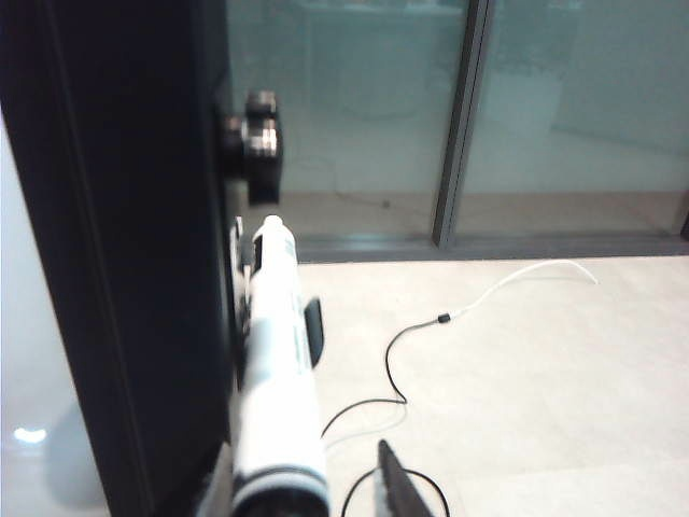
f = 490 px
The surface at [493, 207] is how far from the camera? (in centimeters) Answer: The camera is 188.7 cm from the surface at [493, 207].
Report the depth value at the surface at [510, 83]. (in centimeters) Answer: The surface at [510, 83] sits about 164.0 cm away.
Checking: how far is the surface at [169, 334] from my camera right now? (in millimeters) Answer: The camera is 97 mm from the surface at [169, 334].
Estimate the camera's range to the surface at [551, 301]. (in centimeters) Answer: Somewhere near 177.7 cm.
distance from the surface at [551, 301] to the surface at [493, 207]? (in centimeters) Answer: 40.8 cm
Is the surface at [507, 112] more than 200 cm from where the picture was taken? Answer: no
